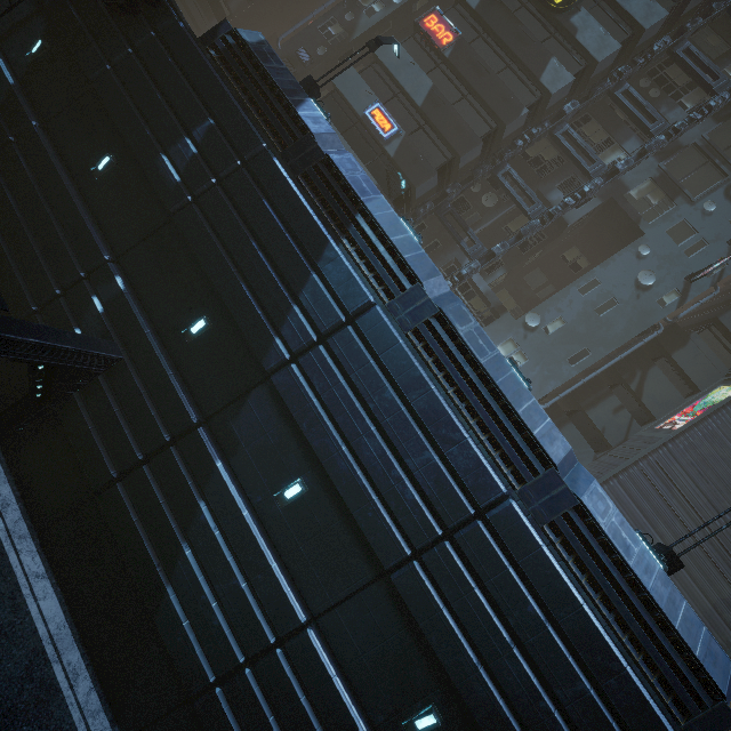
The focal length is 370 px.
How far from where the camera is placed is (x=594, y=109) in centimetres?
2278

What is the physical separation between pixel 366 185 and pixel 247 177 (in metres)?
3.60

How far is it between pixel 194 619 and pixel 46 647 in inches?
147

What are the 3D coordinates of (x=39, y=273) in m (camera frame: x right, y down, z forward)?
(-10.31, -2.91, 11.55)

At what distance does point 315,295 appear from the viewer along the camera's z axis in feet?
33.6

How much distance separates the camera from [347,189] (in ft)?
36.5

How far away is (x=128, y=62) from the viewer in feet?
39.9

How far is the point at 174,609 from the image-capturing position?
963 centimetres

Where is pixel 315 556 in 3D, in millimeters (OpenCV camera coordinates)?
(-1296, 4989, 9531)

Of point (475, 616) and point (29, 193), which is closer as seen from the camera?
point (475, 616)

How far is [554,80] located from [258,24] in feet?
90.7

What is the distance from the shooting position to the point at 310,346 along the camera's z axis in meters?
10.3

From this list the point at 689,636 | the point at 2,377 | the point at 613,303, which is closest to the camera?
the point at 689,636

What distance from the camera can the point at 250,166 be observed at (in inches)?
435

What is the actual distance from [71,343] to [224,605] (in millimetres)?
7755

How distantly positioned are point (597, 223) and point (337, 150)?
67.2 ft

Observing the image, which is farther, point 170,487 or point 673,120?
point 673,120

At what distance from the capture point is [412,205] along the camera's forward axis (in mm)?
22516

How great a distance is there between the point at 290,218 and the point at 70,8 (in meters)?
11.8

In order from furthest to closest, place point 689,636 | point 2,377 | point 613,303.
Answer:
point 613,303 > point 2,377 > point 689,636

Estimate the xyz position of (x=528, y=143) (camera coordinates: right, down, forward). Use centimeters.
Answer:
(969, -1323, 2177)

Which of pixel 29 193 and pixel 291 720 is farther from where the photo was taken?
pixel 29 193

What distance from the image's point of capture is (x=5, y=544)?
32.3 feet
